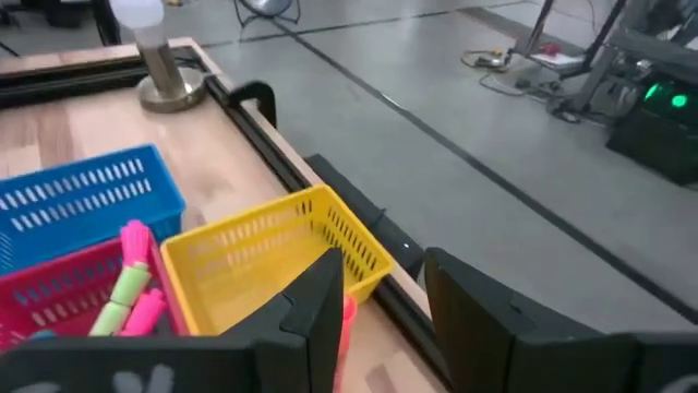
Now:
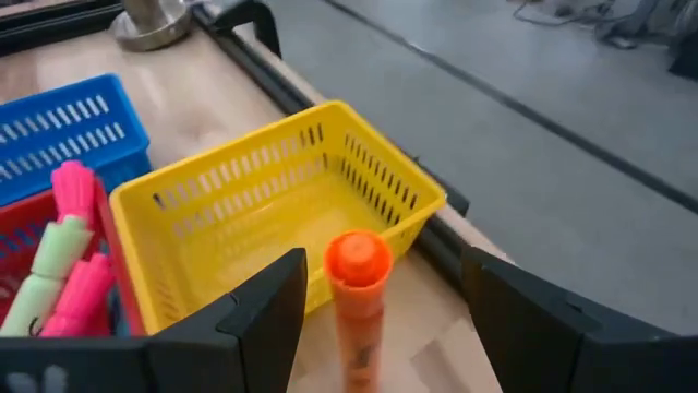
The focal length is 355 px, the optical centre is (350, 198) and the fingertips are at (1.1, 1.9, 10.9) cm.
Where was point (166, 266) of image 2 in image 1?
[194, 300]
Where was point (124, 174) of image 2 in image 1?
[164, 227]
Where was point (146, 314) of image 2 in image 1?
[194, 334]
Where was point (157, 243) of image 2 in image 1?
[186, 282]
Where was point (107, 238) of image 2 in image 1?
[160, 277]
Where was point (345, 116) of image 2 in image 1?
[329, 196]
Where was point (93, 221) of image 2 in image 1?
[148, 264]
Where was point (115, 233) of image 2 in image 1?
[166, 274]
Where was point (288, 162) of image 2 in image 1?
[285, 226]
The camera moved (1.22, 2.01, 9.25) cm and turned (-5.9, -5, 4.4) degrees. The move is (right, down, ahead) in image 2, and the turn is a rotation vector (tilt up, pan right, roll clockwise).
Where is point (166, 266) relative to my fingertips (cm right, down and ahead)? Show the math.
In image 1: (194, 300)
Lens distortion: small
Without the rotation = (194, 300) rotated by (5.9, 5, -4.4) degrees = (239, 269)
Shift in x = 239 − 166 = 73 px
Pixels from centre = 239 − 350 = -111 px
Depth = (focal length × move right − pixels from centre × move ahead) / shift = (355 × 1.22 − (-111) × 9.25) / 73 = (433.1 − (-1026.75)) / 73 = 1459.85 / 73 = 20.0 cm
Right of the camera ≈ -10.5 cm
Down from the camera ≈ 3.9 cm
Offset = (right, down, depth) − fingertips = (-10.5, 3.9, 20.0) − (1.1, 1.9, 10.9) = (-11.6, 2.0, 9.1) cm
Between the fingers? no
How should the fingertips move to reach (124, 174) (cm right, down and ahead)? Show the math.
In image 1: (164, 227)
Lens distortion: small
Without the rotation = (164, 227) rotated by (5.9, 5, -4.4) degrees = (204, 202)
Shift in x = 204 − 124 = 80 px
Pixels from centre = 204 − 350 = -146 px
Depth = (focal length × move right − pixels from centre × move ahead) / shift = (355 × 1.22 − (-146) × 9.25) / 80 = (433.1 − (-1350.5)) / 80 = 1783.6 / 80 = 22.3 cm
Right of the camera ≈ -14.4 cm
Down from the camera ≈ -1.5 cm
Offset = (right, down, depth) − fingertips = (-14.4, -1.5, 22.3) − (1.1, 1.9, 10.9) = (-15.5, -3.4, 11.4) cm
Between the fingers? no
